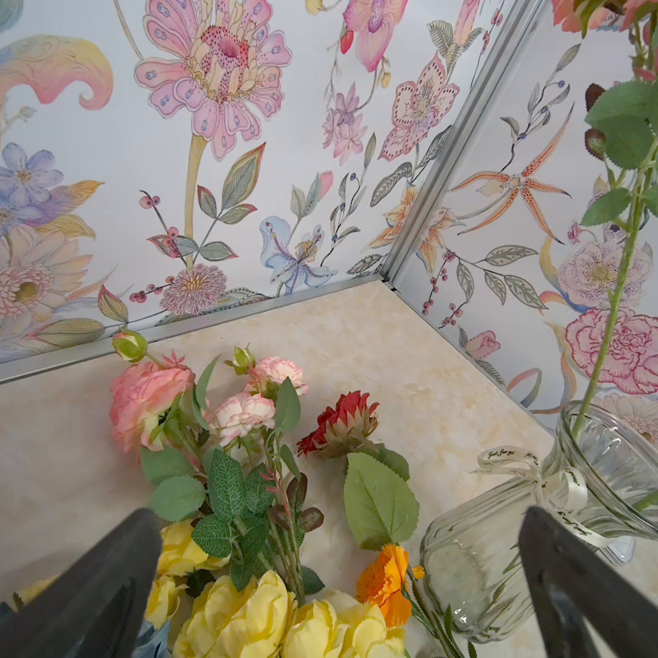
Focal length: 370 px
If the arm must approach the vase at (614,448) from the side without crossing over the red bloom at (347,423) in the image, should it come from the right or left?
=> right
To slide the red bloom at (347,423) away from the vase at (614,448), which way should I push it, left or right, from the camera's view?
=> left
